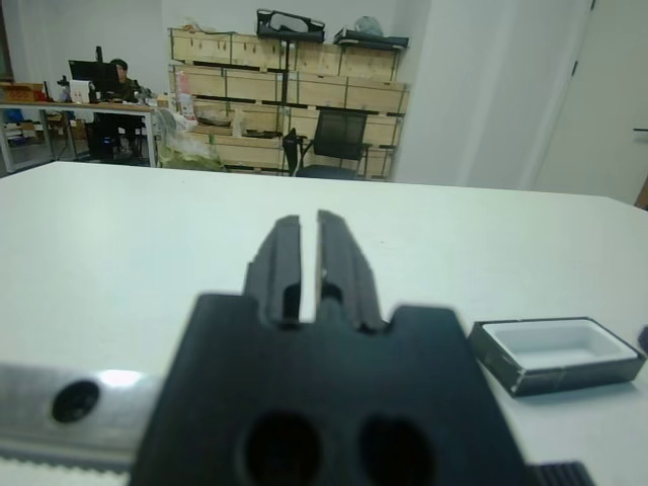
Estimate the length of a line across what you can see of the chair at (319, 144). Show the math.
True span ≈ 78.2 cm
Endpoints: (282, 144), (367, 144)
Apparent span = 367 - 282 = 85 px
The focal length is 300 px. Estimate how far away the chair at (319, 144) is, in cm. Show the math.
Depth = focal length * true span / apparent span = 300 * 78.2 / 85 = 276.0 cm
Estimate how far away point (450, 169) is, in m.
2.93
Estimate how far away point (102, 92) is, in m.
3.12
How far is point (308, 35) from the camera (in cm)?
279.5
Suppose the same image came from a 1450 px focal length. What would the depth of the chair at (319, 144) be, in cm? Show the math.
Depth = focal length * true span / apparent span = 1450 * 78.2 / 85 = 1334.0 cm
